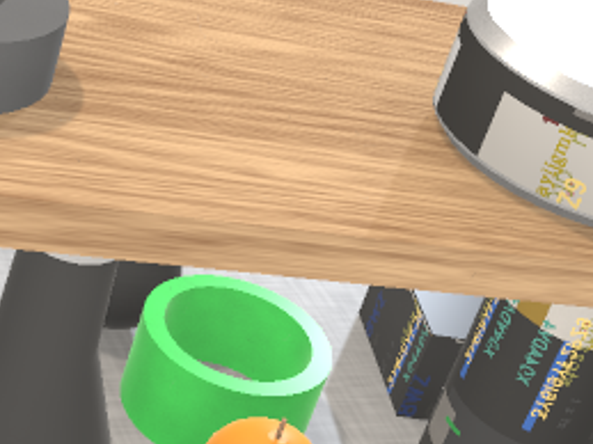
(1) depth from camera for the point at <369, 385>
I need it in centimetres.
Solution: 81.6 cm or so.
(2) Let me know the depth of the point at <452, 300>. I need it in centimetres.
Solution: It's roughly 80.8 cm from the lens.
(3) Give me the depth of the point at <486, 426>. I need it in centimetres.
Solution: It's 68.8 cm away.
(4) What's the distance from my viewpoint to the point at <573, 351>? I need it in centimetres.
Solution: About 65.8 cm.
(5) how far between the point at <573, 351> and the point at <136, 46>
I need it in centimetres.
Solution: Straight line: 32.7 cm.
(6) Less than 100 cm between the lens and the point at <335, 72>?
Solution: Yes.
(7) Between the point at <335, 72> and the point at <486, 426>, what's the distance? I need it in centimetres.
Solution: Approximately 31.0 cm.
